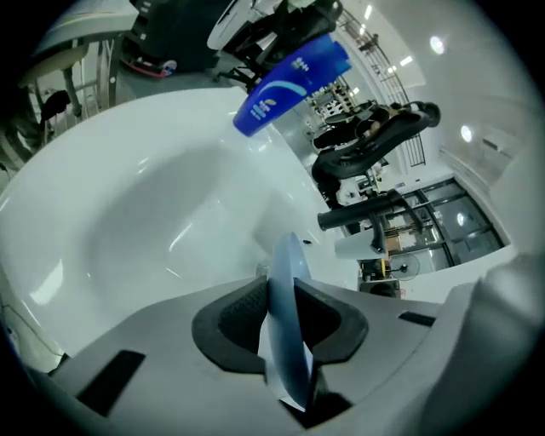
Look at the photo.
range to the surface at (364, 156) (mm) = 567
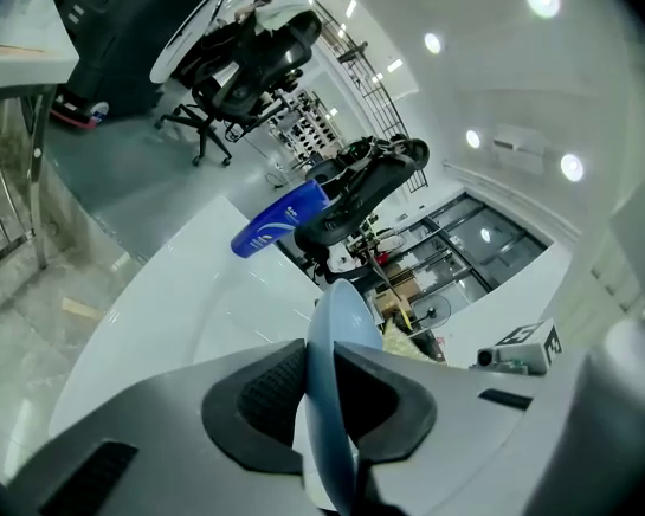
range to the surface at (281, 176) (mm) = 2479
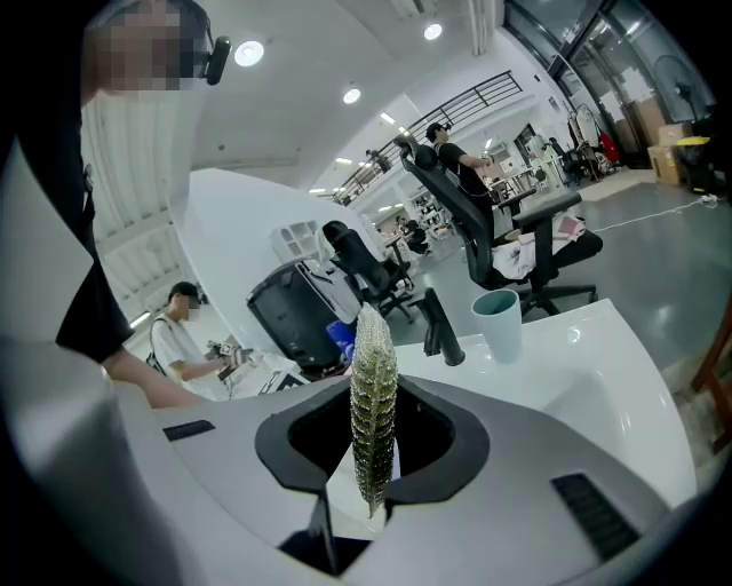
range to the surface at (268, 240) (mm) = 2425
